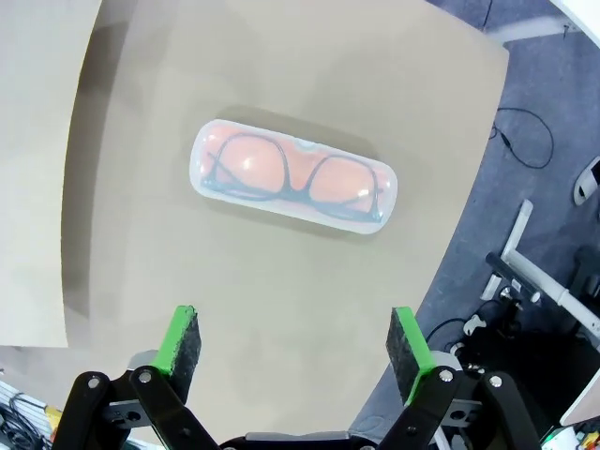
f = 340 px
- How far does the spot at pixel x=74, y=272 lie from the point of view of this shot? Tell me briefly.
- Roughly 29.1cm from the viewpoint.
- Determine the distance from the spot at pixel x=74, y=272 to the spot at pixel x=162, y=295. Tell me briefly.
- Looks like 10.1cm.
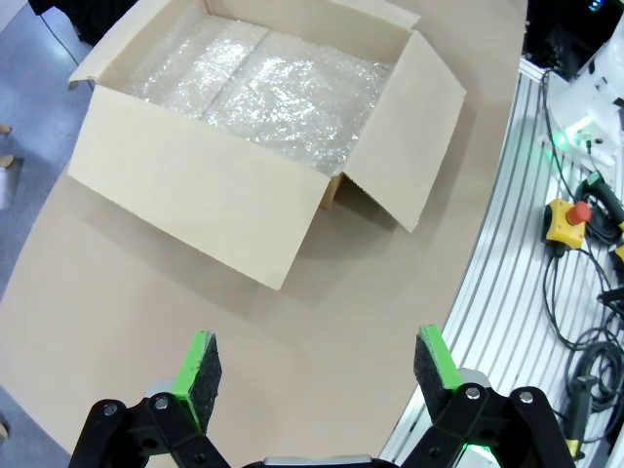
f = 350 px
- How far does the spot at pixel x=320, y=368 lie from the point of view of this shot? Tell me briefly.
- Roughly 40.1cm from the viewpoint.
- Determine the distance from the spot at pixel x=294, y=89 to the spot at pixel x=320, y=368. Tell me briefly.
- Looks like 37.9cm.
